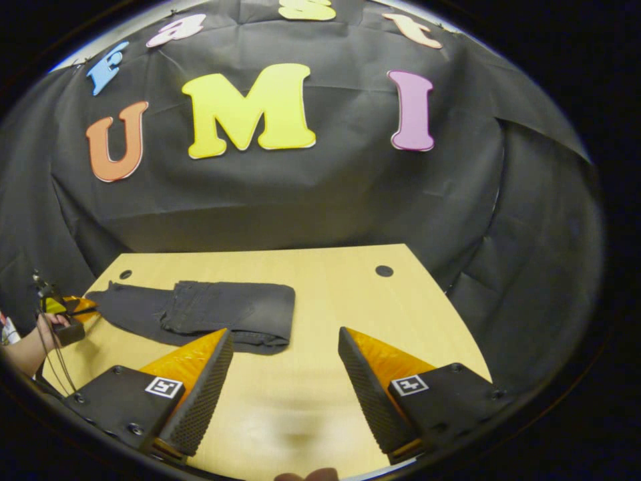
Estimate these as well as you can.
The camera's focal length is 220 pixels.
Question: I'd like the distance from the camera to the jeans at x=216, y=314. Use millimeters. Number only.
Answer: 382

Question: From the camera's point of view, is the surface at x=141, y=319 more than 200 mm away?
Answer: Yes.

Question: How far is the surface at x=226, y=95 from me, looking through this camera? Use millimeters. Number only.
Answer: 405

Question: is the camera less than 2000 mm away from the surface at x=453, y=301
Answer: Yes.

